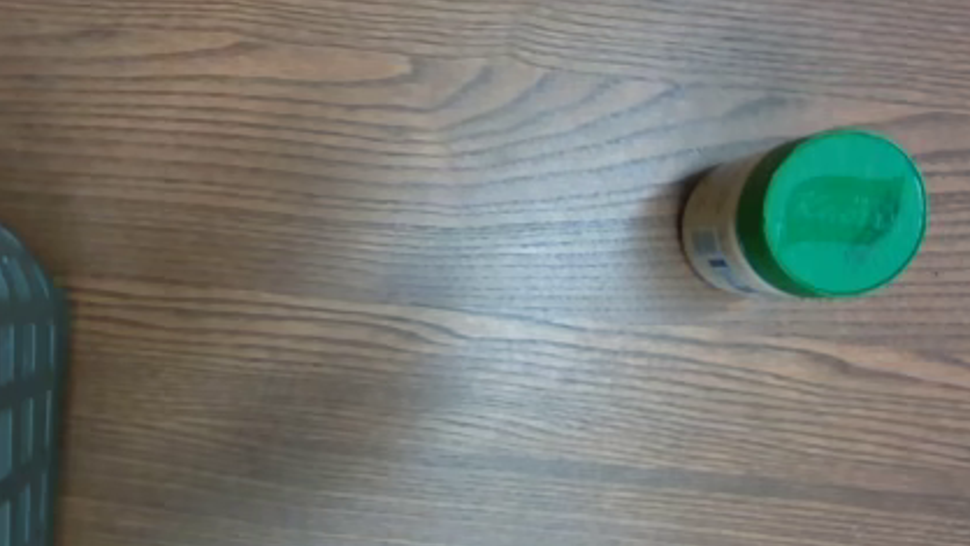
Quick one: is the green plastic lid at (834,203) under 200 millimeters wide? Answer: Yes
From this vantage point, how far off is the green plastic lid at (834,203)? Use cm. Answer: 29.3
